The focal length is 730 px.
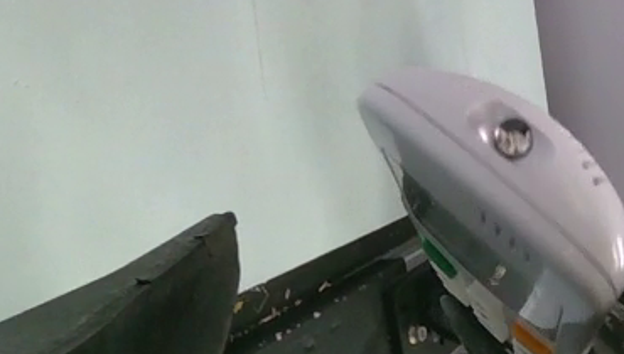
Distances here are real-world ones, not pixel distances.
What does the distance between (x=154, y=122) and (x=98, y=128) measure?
0.029 m

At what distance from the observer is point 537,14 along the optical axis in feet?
2.524

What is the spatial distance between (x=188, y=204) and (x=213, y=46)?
0.265ft

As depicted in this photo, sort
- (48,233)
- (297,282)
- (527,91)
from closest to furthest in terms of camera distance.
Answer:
(48,233) < (297,282) < (527,91)

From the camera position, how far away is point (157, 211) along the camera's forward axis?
34.3 centimetres

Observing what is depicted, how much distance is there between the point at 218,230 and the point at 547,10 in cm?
69.7

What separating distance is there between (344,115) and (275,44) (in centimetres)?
7.2

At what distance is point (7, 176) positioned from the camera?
0.291 m

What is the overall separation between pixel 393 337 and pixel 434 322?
4.5 cm

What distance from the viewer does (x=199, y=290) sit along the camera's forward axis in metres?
0.135

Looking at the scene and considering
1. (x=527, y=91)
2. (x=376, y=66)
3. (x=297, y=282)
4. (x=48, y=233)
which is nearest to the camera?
(x=48, y=233)

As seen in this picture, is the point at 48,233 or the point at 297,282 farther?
the point at 297,282

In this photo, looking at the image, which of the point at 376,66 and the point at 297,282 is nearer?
the point at 297,282

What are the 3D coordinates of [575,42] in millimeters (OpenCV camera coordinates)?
(286, -146, 748)

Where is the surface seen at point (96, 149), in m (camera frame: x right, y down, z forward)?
(-0.087, -0.012, 0.320)

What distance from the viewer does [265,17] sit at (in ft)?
1.329

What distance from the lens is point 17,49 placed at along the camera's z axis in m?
0.296

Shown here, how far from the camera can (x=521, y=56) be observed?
69.3 cm

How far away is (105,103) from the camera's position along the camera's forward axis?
1.067 ft

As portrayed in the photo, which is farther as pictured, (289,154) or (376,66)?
(376,66)

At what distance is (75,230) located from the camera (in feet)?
1.023

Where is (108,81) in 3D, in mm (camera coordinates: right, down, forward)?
(-84, -41, 327)
